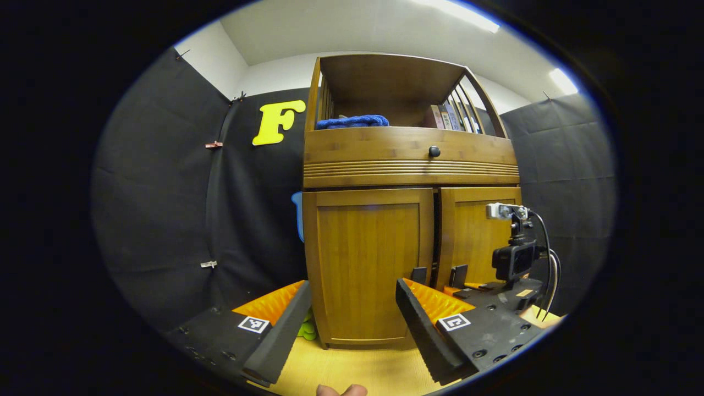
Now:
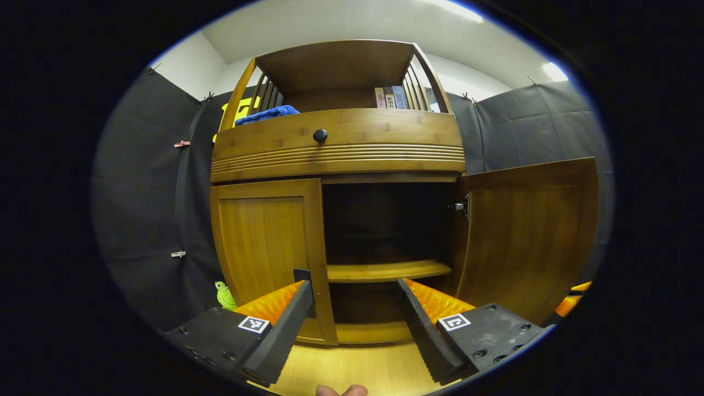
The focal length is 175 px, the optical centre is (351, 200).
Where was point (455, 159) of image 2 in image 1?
[514, 175]
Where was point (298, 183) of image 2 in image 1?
[413, 192]
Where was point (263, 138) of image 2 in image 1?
[371, 146]
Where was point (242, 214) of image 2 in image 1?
[350, 222]
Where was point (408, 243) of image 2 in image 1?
hidden
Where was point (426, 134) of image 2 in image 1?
[497, 155]
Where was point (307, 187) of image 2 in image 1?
[422, 196]
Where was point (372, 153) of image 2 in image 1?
[468, 170]
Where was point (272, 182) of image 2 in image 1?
[389, 190]
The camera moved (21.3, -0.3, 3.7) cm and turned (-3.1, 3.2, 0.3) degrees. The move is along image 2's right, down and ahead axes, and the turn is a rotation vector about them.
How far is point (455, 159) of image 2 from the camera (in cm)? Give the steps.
Same point in image 1: (514, 175)
Lens distortion: too large to triangulate
Depth ≈ 29.6 cm
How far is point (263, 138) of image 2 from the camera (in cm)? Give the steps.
Same point in image 1: (371, 146)
Lens distortion: too large to triangulate
Depth ≈ 32.1 cm
